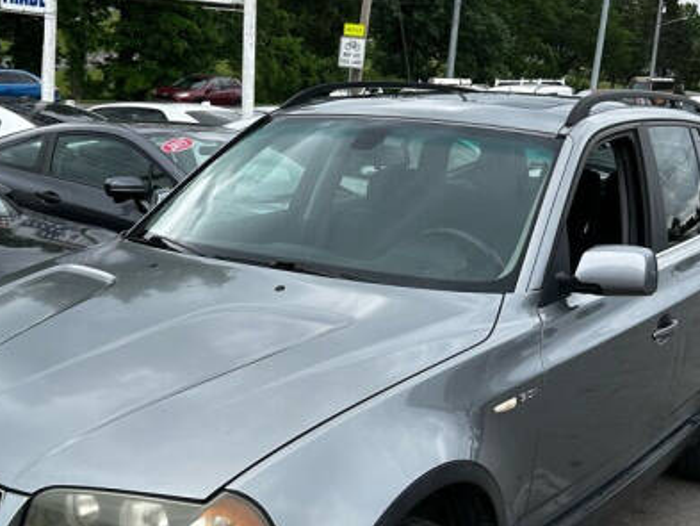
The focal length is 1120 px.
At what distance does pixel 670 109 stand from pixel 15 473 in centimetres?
339

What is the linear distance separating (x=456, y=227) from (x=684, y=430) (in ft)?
5.30

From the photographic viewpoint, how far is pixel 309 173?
12.7ft

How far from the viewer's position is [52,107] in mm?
15504

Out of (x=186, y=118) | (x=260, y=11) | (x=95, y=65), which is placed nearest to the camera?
(x=186, y=118)

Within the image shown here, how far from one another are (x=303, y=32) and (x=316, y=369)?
5844 cm

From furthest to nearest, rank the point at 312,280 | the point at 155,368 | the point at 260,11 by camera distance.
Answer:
the point at 260,11 > the point at 312,280 > the point at 155,368

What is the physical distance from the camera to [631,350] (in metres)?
3.72

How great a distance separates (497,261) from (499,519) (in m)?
0.79

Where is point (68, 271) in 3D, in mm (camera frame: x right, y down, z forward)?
(-898, 29, 3545)

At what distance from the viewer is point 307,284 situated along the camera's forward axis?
3267 millimetres

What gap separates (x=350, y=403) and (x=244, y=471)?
1.15 ft

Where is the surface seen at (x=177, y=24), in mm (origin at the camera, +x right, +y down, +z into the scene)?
(-5686, -7838, 36809)

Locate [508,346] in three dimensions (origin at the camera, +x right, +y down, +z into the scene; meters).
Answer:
(0.43, 0.23, 3.03)

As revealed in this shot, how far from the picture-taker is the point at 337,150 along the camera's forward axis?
3.90m

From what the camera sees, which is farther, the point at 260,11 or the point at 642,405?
the point at 260,11

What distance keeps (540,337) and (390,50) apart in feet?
187

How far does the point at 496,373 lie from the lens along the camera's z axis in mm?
2948

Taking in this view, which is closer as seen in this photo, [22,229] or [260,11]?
[22,229]

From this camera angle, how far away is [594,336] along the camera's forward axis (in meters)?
3.47

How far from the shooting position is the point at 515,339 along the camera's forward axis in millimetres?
3067

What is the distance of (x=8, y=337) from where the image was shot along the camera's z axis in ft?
9.59

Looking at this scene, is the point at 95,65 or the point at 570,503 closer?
the point at 570,503
